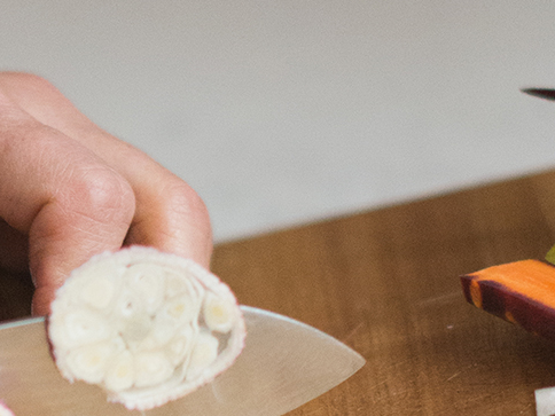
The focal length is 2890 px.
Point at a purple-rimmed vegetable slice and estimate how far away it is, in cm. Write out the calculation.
Pixel: (143, 327)
Opposite edges: (47, 324), (242, 329)
Apparent span = sqrt((242 - 47)**2 + (329 - 324)**2) = 195 px
True span ~ 4.1 cm
Distance from the camera = focal length * true span / apparent span = 2890 * 4.1 / 195 = 60.8 cm
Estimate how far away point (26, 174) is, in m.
0.629
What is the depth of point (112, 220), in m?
0.620
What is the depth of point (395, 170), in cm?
75.0
